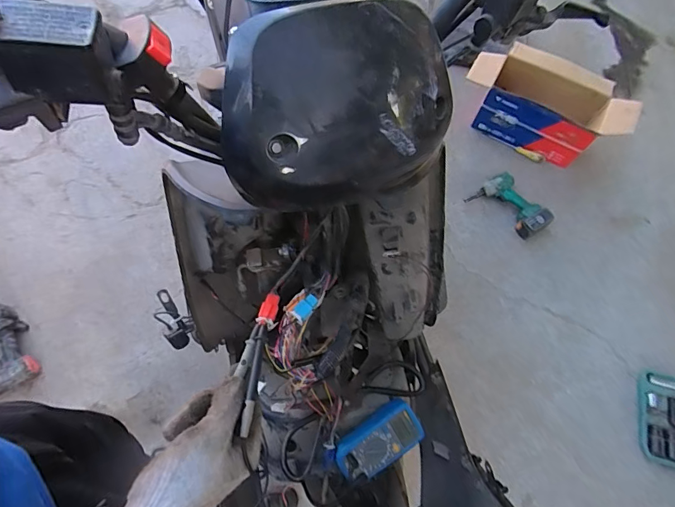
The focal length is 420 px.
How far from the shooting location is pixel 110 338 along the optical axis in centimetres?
122.7

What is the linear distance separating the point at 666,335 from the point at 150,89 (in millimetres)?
1520

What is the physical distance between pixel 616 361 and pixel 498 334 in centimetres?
34.6

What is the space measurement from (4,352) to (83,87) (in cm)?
124.6

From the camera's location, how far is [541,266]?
1.37 m

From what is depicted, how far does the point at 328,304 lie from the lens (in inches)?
23.60

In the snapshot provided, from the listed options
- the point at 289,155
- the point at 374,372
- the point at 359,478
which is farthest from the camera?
the point at 374,372

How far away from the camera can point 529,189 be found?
4.906ft

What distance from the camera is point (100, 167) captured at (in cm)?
144.4

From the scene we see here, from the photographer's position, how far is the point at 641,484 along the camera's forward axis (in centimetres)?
114.7

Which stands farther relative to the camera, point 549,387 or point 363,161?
point 549,387

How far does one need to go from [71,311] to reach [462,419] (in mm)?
1195

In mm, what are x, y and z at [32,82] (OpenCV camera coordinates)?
(-184, -103, 253)

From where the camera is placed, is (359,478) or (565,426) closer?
(359,478)

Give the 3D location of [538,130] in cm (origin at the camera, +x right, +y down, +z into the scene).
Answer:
(70.3, -42.9, 147.0)

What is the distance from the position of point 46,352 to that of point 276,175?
4.007 feet

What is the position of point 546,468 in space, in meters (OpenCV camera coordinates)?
(0.579, 0.595, 1.162)

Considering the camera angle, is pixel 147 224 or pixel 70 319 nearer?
pixel 70 319

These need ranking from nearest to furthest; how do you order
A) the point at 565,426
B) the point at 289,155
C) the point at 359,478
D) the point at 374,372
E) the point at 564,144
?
the point at 289,155
the point at 359,478
the point at 374,372
the point at 565,426
the point at 564,144

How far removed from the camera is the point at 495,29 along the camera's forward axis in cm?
40.4

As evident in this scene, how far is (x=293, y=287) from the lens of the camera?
1.756ft

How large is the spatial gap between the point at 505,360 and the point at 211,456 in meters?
1.10

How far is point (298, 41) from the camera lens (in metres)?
0.29
